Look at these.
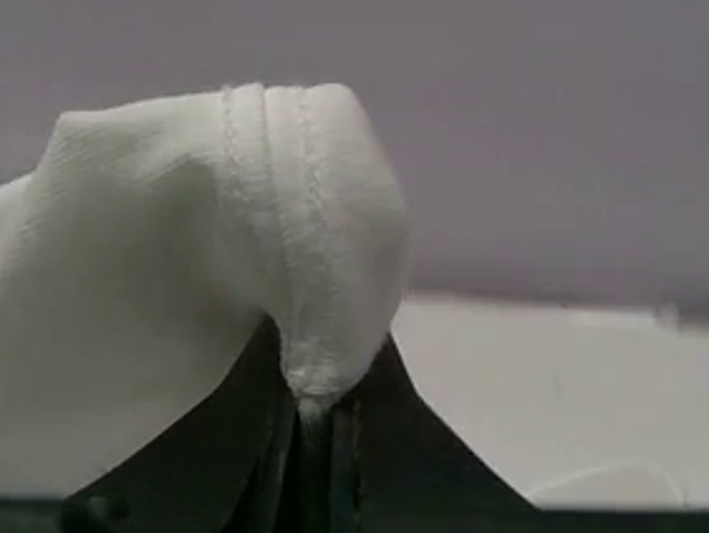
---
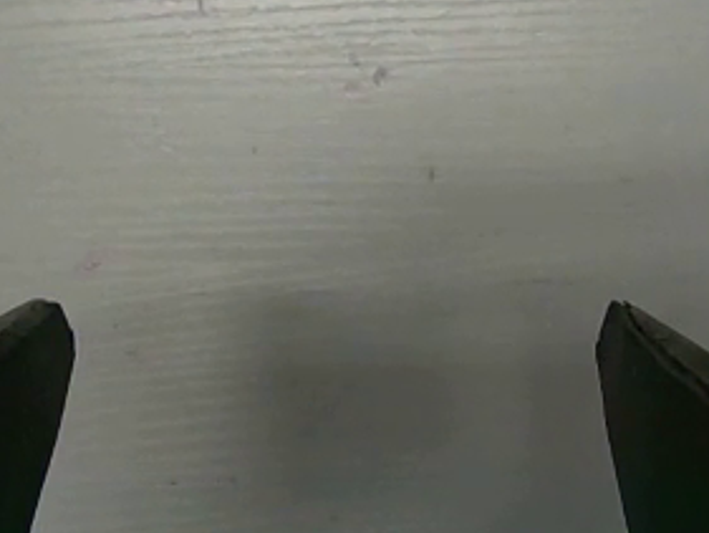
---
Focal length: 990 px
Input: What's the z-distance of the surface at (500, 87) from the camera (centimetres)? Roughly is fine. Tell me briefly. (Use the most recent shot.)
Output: Depth: 20cm.
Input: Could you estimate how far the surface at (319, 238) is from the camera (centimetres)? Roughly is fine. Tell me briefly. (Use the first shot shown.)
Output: Around 11cm.
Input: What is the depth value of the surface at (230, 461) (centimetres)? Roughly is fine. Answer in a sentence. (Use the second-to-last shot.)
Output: The surface at (230, 461) sits about 9cm away.
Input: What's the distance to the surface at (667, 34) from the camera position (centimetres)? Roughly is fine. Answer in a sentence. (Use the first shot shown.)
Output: It's about 61cm away.
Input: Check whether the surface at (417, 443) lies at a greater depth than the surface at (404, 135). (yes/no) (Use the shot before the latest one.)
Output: no
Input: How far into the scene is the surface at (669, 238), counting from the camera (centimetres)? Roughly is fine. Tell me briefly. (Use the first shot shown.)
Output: Roughly 73cm from the viewpoint.
